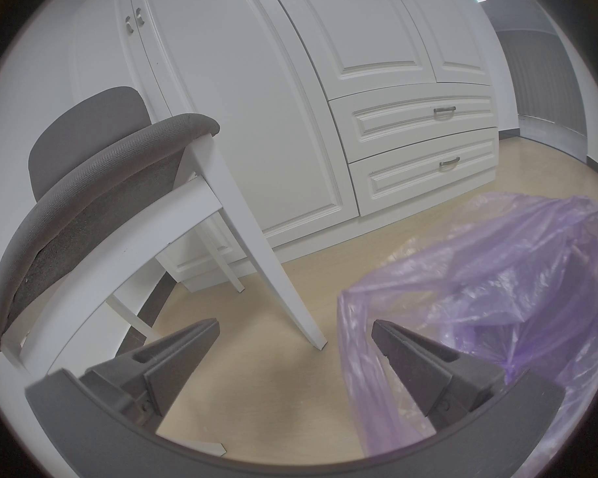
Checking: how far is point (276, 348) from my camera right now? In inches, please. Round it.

14 in.

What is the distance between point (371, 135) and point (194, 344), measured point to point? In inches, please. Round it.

22 in.

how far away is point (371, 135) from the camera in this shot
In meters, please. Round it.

0.42 m.

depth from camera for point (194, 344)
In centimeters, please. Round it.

6 cm.

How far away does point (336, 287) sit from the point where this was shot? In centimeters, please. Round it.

46 cm.

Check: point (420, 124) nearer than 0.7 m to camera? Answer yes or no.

Yes.

